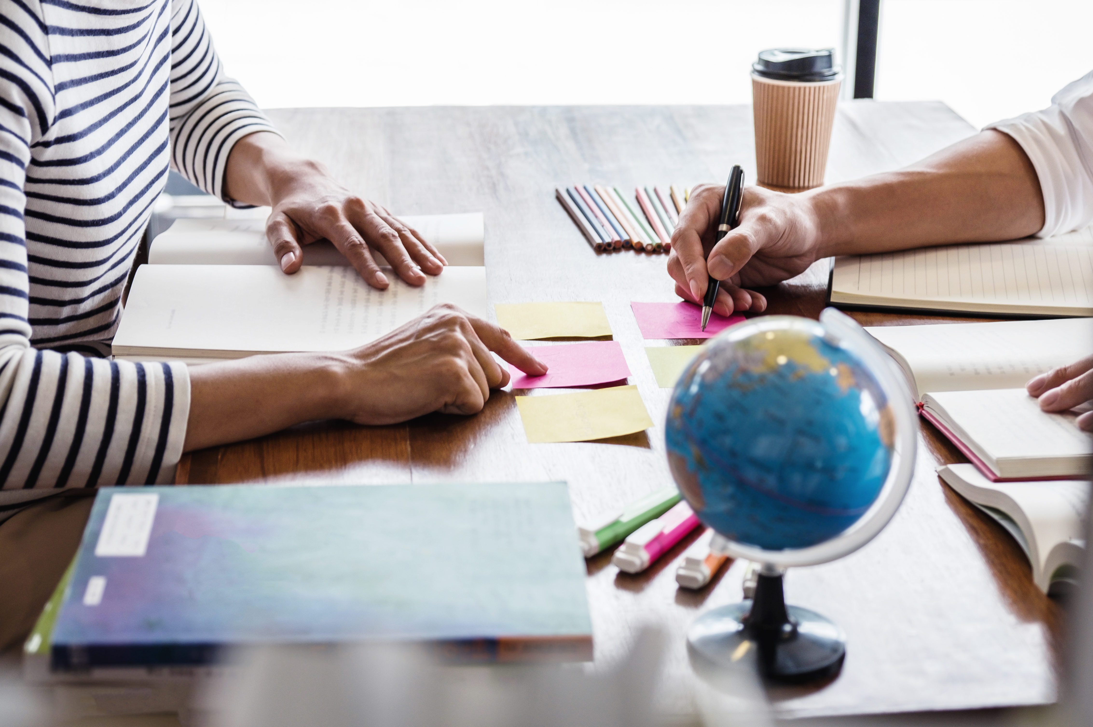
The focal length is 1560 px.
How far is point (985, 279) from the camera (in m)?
1.231
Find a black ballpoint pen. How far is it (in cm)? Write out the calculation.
Pixel: (724, 227)
Endpoints: (702, 328), (739, 166)
Size in the image = √((739 − 702)² + (328 − 166)²) = 166 px
True size ≈ 13.2 cm
Distance = focal length × true size / size in the image = 1560 × 13.2 / 166 = 124.0 cm
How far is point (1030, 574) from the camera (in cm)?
88.9
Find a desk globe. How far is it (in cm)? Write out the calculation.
Pixel: (789, 472)
Endpoints: (766, 676), (806, 318)
Size in the image = √((806 − 766)² + (676 − 318)²) = 360 px
True size ≈ 17.5 cm
Distance = focal length × true size / size in the image = 1560 × 17.5 / 360 = 75.8 cm
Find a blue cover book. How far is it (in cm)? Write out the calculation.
Pixel: (322, 570)
Endpoints: (73, 578), (580, 565)
Size in the image = √((580 − 73)² + (578 − 565)²) = 507 px
True size ≈ 26.3 cm
Distance = focal length × true size / size in the image = 1560 × 26.3 / 507 = 80.9 cm
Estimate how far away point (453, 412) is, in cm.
106.3
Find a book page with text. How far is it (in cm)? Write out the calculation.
Pixel: (274, 307)
Endpoints: (124, 317), (484, 294)
Size in the image = √((484 − 124)² + (317 − 294)²) = 361 px
True size ≈ 26.8 cm
Distance = focal length × true size / size in the image = 1560 × 26.8 / 361 = 115.8 cm
